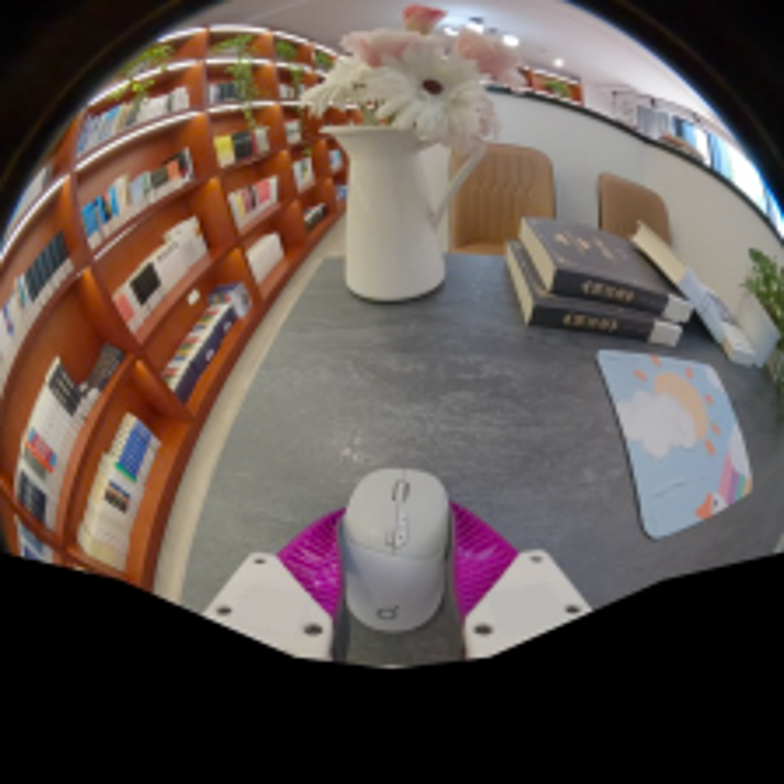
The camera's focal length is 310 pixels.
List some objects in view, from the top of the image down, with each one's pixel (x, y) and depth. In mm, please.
1. brown chair: [512, 183]; 885 mm
2. white pitcher vase: [393, 253]; 309 mm
3. thick dark book: [575, 260]; 273 mm
4. thick dark book: [540, 306]; 281 mm

